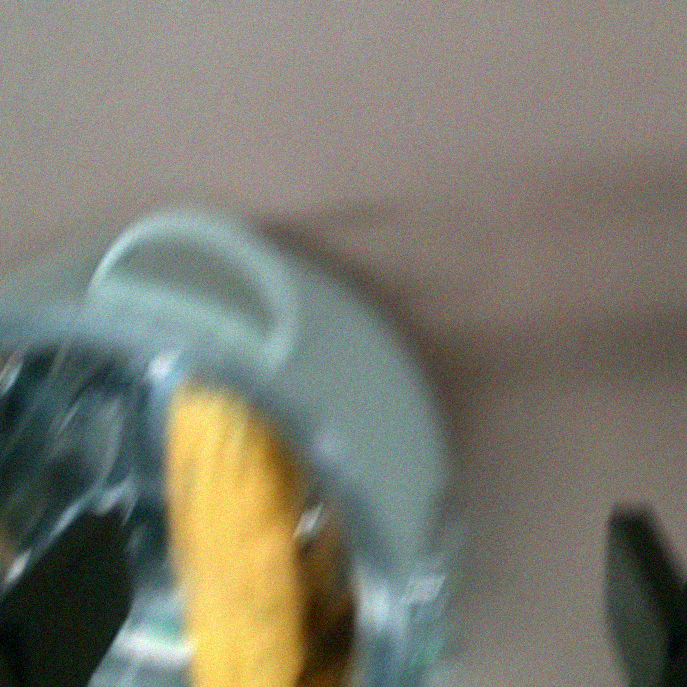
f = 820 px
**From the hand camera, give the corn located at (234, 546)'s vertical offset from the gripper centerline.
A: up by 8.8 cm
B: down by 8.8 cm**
B: down by 8.8 cm

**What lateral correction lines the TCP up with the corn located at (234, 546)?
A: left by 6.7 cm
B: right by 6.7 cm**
A: left by 6.7 cm

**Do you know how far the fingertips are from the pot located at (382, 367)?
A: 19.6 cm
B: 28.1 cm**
A: 19.6 cm

